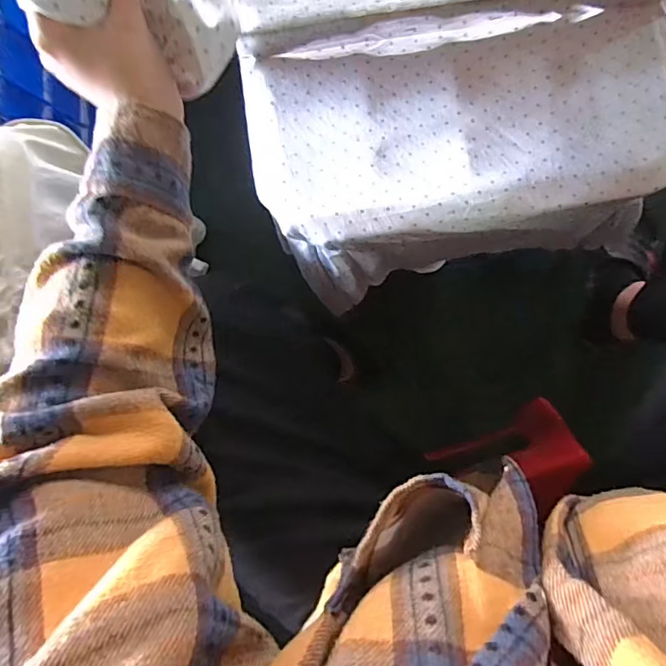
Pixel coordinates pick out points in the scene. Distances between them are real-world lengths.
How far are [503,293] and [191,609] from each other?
745 mm

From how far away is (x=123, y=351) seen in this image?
12.92 inches

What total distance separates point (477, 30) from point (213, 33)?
0.27 meters

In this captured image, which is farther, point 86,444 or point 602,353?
point 602,353

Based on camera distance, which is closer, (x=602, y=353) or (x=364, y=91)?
(x=364, y=91)

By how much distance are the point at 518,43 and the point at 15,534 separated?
543mm

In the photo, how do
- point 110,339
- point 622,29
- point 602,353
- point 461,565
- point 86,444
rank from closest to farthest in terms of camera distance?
point 461,565
point 86,444
point 110,339
point 622,29
point 602,353

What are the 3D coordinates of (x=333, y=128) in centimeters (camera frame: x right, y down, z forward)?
(0.1, -20.9, 47.7)

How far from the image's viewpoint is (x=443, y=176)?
0.46m

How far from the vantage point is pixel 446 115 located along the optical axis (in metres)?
0.46

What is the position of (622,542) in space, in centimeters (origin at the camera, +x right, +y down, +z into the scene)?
(16.8, 11.9, 28.5)

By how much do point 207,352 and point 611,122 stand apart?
0.42m

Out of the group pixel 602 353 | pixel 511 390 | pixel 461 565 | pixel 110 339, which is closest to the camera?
pixel 461 565

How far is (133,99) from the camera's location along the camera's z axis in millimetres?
341

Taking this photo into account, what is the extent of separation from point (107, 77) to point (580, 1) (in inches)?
16.93

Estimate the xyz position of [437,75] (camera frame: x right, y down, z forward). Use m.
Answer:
(0.105, -0.260, 0.461)

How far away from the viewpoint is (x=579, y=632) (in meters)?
0.23

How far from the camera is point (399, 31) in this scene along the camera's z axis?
46.5cm

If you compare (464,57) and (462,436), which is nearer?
(464,57)

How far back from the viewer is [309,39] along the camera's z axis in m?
0.48

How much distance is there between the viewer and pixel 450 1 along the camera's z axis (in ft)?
1.49

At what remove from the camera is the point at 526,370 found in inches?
33.32
